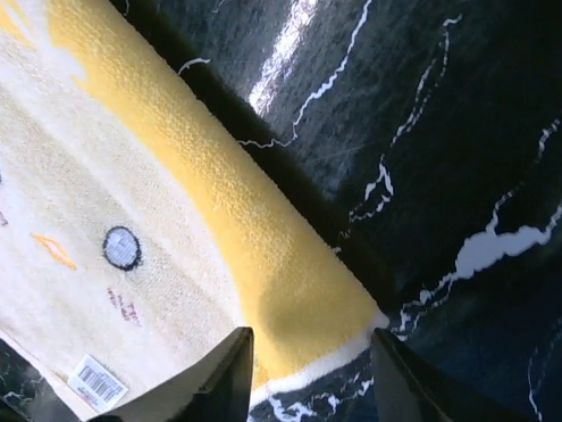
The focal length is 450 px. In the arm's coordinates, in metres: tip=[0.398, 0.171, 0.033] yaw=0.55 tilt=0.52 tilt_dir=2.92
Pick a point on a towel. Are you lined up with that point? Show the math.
Towel: at (119, 233)
Where the gripper would land: (324, 316)
Error right in the picture ≈ -0.091 m
Error up in the picture ≈ 0.017 m
Picture right, in the arm's axes = (cos(yaw), sin(yaw)) = (cos(0.55), sin(0.55)) = (0.853, 0.523)
Picture up, in the arm's axes = (-sin(yaw), cos(yaw)) = (-0.523, 0.853)
Move = error right · picture right + error up · picture up = -0.091 · (0.853, 0.523) + 0.017 · (-0.523, 0.853) = (-0.087, -0.033) m
Goal = tip + move = (0.398, 0.171) + (-0.087, -0.033) = (0.311, 0.138) m
Distance to move = √((-0.087)² + (-0.033)²) = 0.093 m
Lined up (within 0.02 m)? 0.093 ≥ 0.02, so no
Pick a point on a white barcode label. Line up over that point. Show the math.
White barcode label: at (99, 387)
Where the gripper would land: (324, 316)
Error right in the picture ≈ -0.139 m
Error up in the picture ≈ -0.087 m
Picture right, in the arm's axes = (cos(yaw), sin(yaw)) = (cos(0.55), sin(0.55)) = (0.853, 0.523)
Picture up, in the arm's axes = (-sin(yaw), cos(yaw)) = (-0.523, 0.853)
Move = error right · picture right + error up · picture up = -0.139 · (0.853, 0.523) + (-0.087) · (-0.523, 0.853) = (-0.073, -0.147) m
Goal = tip + move = (0.398, 0.171) + (-0.073, -0.147) = (0.325, 0.024) m
Distance to move = √((-0.073)² + (-0.147)²) = 0.164 m
Lined up before moving (within 0.02 m)? 0.164 ≥ 0.02, so no
